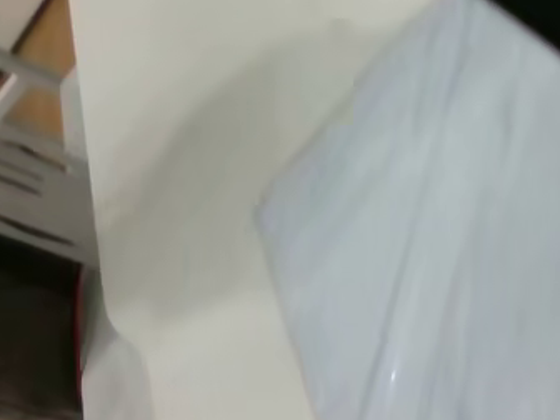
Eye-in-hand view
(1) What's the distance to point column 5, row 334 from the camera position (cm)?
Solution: Point column 5, row 334 appears at a camera distance of 106.5 centimetres.
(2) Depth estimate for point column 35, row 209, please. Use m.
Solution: In this image, the depth of point column 35, row 209 is roughly 1.075 metres.
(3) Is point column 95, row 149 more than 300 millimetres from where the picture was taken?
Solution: Yes
